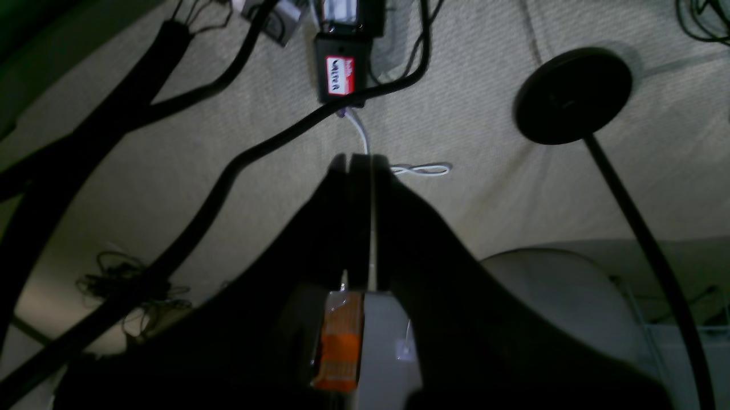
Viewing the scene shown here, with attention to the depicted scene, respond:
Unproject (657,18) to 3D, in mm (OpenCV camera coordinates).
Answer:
(454, -292, 477)

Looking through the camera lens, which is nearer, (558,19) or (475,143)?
(558,19)

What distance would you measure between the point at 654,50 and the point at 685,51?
0.05 m

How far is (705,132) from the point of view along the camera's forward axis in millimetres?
615

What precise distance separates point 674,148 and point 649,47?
268mm

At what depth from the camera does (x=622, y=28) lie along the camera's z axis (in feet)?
1.62

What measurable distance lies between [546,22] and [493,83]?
12.0 cm

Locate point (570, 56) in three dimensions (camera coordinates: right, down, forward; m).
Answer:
(0.345, -0.253, 0.524)

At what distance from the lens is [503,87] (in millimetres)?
584

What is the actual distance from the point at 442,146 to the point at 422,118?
0.09m

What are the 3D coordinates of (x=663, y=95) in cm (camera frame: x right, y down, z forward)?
(54.8, -20.2, 56.7)

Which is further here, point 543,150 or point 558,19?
point 543,150

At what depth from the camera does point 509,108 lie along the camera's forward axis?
61.4 centimetres

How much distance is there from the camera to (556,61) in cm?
53.2

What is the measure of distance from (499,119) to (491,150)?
0.08 m

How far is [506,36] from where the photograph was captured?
51.8 cm

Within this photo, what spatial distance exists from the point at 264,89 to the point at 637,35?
656 millimetres

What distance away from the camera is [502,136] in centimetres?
66.3

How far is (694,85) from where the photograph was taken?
21.50 inches

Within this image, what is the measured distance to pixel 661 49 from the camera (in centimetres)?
50.9
